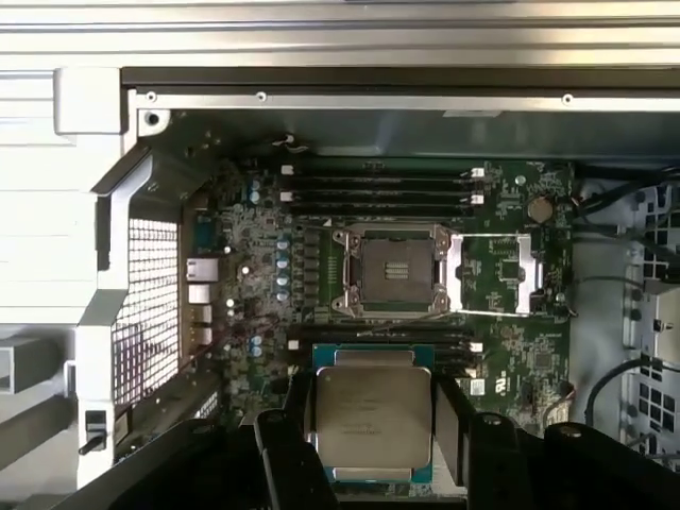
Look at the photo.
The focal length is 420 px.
Q: Can you see whether point (536,201) or point (145,20) is farther from the camera?
A: point (536,201)
Q: Would you say the motherboard at (255,243) or point (92,302) is farther from the camera?
A: the motherboard at (255,243)
Q: Is the gap between the camera and point (523,316) smaller than 0.15 metres?
A: no
Q: If I'm looking through this camera, how far away is point (663,274)?
A: ~0.322 metres
Q: quick q: point (128,238) under 0.098 metres from the cam?
A: no
Q: So how far away from us is point (350,259) in this picture?
A: ~0.339 metres
